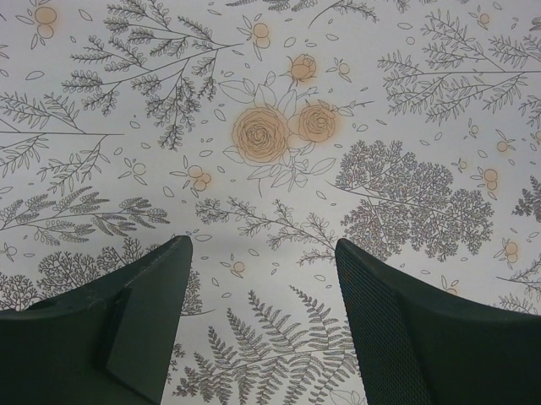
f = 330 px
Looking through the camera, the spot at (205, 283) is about 228 mm away.
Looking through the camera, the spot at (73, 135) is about 214 mm away.
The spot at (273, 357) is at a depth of 235 mm.
